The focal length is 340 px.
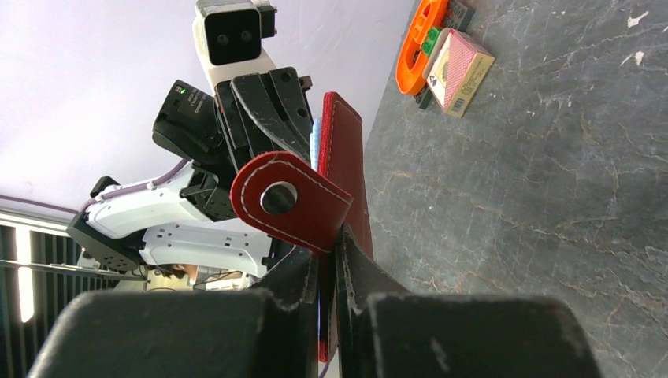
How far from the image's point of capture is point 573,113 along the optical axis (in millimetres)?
216

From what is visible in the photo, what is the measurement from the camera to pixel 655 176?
0.162 metres

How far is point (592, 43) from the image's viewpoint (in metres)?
0.214

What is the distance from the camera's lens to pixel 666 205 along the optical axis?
6.09 inches

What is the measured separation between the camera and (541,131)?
24.0cm

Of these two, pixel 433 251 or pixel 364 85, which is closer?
pixel 433 251

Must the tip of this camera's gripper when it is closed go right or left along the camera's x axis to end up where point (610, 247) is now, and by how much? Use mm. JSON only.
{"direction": "right", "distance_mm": 145}

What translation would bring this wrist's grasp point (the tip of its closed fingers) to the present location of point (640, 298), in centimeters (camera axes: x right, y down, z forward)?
(14.4, 3.3, 0.6)

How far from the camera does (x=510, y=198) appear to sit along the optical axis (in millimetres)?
255

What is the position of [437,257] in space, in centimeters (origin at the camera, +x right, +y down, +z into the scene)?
(10.4, 6.7, 33.7)

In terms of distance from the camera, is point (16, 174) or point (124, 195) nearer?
point (124, 195)

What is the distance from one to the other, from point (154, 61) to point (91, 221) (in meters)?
0.395

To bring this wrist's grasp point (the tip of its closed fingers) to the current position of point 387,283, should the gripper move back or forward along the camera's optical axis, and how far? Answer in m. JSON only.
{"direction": "back", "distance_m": 0.067}

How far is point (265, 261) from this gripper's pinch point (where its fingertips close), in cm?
40.2

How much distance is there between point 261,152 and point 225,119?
0.039 metres

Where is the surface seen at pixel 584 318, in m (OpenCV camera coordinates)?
(0.134, 0.068, 0.178)

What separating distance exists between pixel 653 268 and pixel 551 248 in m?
0.056

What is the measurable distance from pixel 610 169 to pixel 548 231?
0.051 metres

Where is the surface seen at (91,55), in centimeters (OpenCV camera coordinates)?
(-48.7, -27.2, 68.2)

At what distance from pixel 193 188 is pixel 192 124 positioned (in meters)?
0.096

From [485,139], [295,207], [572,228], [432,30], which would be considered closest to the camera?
[295,207]

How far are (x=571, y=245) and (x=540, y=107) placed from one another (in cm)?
10.6

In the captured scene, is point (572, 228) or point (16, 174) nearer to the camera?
point (572, 228)

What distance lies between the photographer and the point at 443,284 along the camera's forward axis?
1.036ft

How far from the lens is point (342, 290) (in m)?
0.079

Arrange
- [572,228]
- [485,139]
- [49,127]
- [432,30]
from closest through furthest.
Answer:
1. [572,228]
2. [485,139]
3. [432,30]
4. [49,127]

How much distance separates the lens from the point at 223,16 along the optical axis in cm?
24.1
